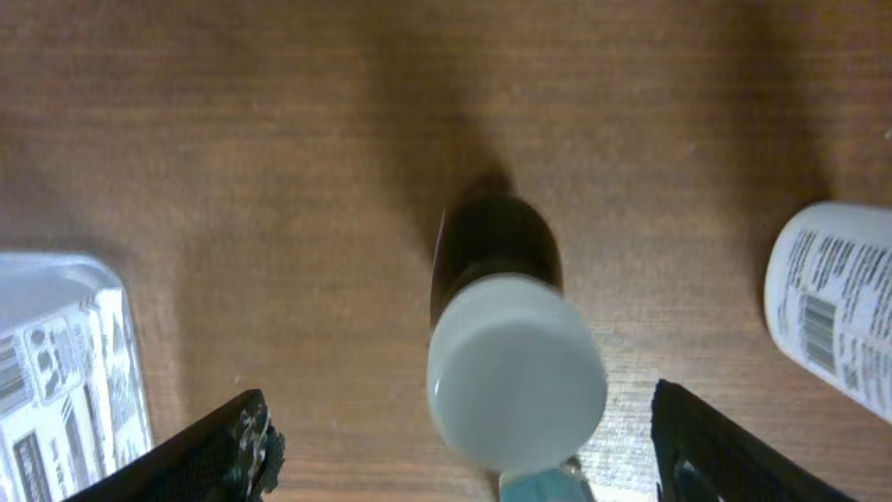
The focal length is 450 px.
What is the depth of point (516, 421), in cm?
7.2
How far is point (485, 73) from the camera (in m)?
0.17
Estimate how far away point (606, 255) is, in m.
0.18
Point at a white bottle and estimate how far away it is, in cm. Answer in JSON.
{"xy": [828, 279], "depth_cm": 14.7}
